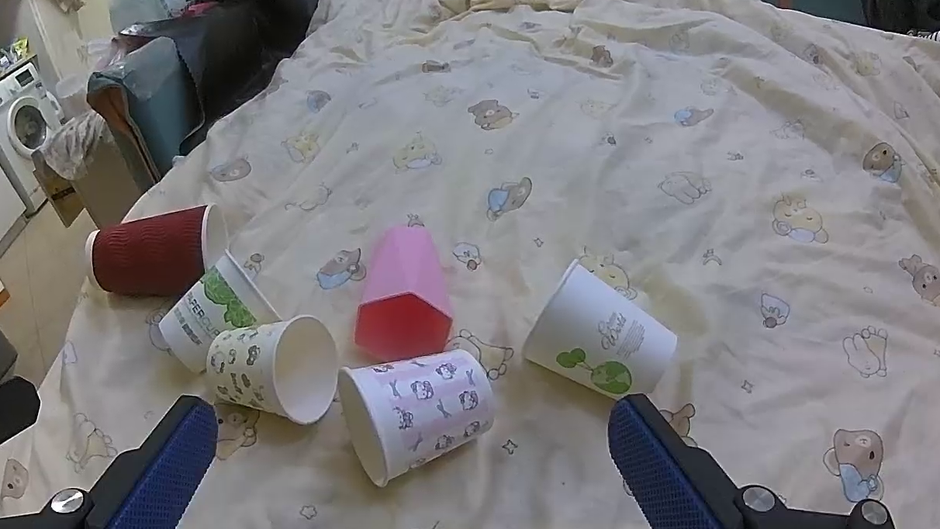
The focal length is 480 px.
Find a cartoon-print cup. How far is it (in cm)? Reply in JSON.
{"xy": [412, 411], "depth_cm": 23.2}
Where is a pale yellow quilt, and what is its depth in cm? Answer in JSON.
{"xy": [773, 176], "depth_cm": 37.3}
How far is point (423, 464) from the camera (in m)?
0.245
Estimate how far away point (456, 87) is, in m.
0.663
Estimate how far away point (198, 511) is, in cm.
24.8
